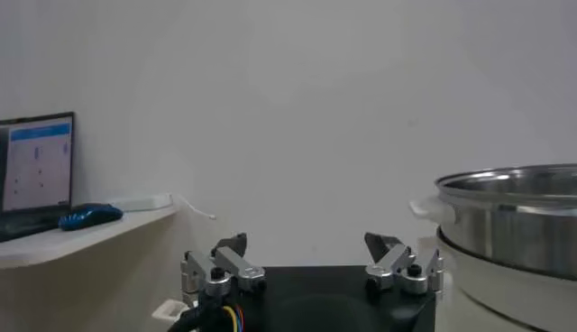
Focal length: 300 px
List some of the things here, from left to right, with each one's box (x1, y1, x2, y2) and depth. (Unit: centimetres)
- black laptop: [0, 113, 74, 242]; 73.7 cm
- blue computer mouse: [59, 203, 124, 231]; 48.9 cm
- white electric cooker: [410, 164, 577, 332]; 28.3 cm
- stainless steel pot: [412, 164, 577, 281]; 26.9 cm

